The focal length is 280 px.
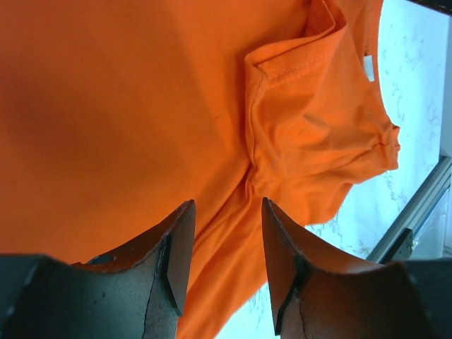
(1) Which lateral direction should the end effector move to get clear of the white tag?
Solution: Left
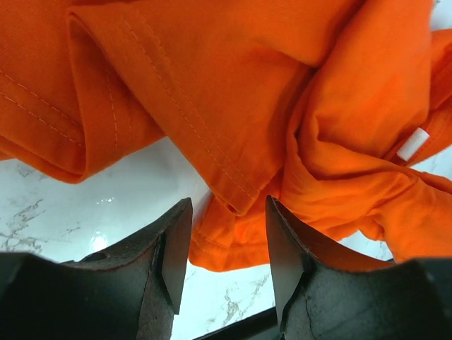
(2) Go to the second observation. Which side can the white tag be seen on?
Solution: Right
